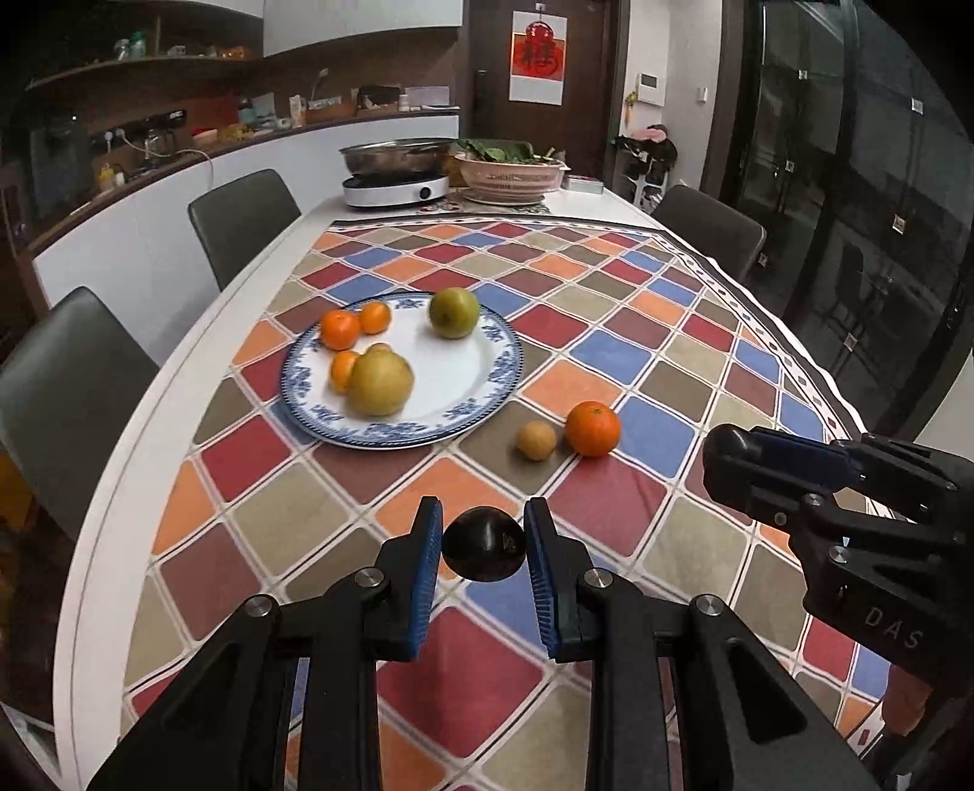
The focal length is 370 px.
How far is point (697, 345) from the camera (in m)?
0.377
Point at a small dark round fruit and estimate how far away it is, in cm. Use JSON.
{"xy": [484, 543], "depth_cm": 10.9}
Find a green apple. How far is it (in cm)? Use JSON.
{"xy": [454, 312], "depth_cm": 32.5}
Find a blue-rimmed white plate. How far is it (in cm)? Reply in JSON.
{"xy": [481, 390], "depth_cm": 29.3}
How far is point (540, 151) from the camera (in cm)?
192.8
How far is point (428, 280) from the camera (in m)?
0.447
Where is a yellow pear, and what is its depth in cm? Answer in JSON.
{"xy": [381, 385], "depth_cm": 25.4}
